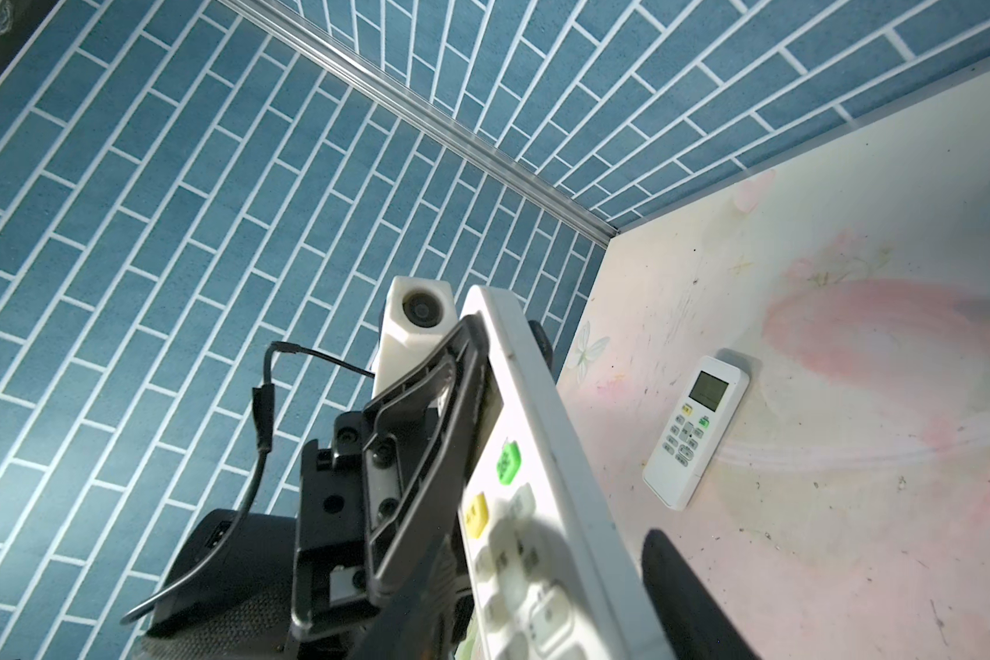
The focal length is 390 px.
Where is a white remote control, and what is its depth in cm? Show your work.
Location: (701, 418)
Opposite edges: (659, 497), (728, 363)
Span in the image = √((728 - 659)² + (497 - 363)²) = 151 px
Actual span ≈ 13.1 cm
Depth = focal length × actual span / span in the image = 390 × 13.1 / 151 = 33.8 cm
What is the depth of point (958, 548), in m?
0.20
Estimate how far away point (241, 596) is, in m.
0.17
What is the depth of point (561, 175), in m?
0.69
